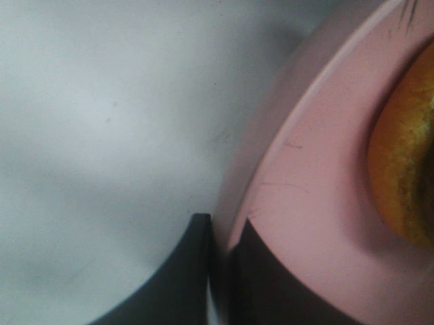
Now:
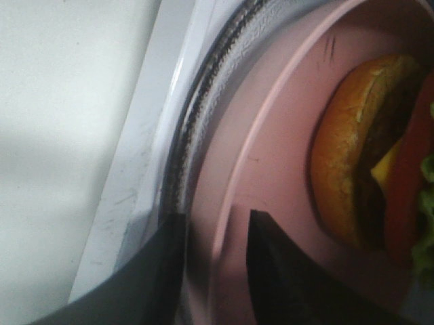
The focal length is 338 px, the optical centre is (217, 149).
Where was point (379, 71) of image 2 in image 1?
out of view
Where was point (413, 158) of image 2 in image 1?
out of view
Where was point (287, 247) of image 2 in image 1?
on the gripper
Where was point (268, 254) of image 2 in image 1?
on the gripper
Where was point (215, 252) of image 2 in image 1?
moved
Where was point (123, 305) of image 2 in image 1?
on the gripper
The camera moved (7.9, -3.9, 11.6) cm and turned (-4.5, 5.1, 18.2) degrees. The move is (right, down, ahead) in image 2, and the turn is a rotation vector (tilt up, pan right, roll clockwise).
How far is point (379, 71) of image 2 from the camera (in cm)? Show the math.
In image 1: out of view, so can't triangulate
Estimated depth ≈ 16.1 cm
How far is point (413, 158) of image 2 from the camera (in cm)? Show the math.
In image 1: out of view, so can't triangulate
Estimated depth ≈ 12.9 cm
